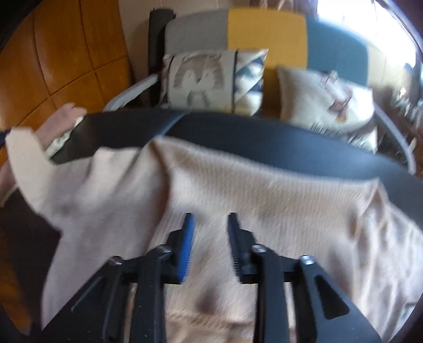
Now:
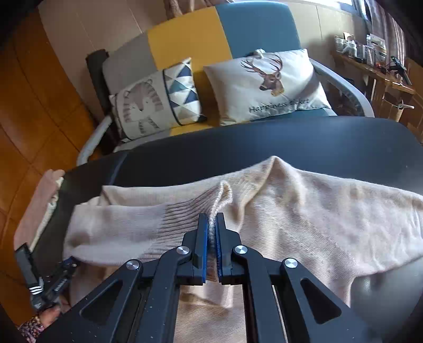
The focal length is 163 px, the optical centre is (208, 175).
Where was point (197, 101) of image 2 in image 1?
[261, 95]
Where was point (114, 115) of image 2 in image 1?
[163, 76]
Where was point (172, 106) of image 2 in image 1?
[234, 89]
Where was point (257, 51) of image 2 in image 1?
[333, 72]
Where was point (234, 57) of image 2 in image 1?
[308, 70]
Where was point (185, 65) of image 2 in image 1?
[259, 56]
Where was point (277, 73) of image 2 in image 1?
[345, 103]
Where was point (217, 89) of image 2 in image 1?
[287, 92]
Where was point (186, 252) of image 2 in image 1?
on the gripper
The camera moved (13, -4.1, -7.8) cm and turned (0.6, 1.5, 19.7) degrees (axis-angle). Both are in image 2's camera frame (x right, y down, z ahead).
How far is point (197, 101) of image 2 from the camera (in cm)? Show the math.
Match in image 1: (261, 95)
Lens distortion: too large to triangulate
Estimated depth ≈ 70.4 cm
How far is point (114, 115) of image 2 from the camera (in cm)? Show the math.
Match in image 1: (163, 76)
Lens distortion: too large to triangulate
Estimated depth ≈ 76.5 cm
